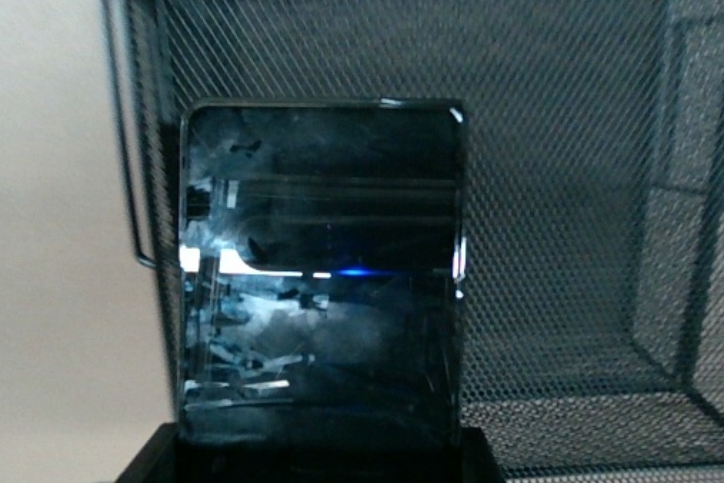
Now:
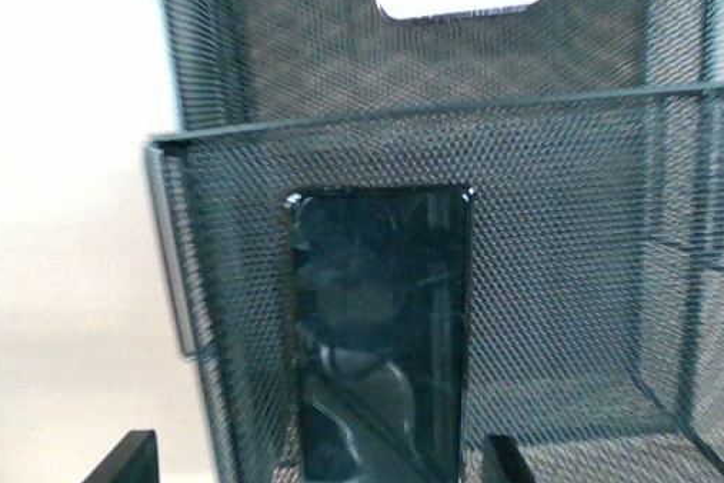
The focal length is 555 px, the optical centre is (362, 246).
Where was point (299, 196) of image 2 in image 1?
moved
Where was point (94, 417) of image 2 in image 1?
[35, 352]
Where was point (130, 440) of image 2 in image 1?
on the gripper
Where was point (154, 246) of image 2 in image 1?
[113, 159]
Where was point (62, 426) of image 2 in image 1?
out of view
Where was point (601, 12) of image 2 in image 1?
out of view
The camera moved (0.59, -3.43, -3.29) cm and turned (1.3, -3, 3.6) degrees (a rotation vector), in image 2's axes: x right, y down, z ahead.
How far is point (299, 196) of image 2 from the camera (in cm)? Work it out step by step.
In image 1: it moved, so can't triangulate
Depth ~ 21.4 cm
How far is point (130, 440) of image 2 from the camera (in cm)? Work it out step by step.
In image 1: it moves with the camera, so can't triangulate
Depth ~ 14.0 cm
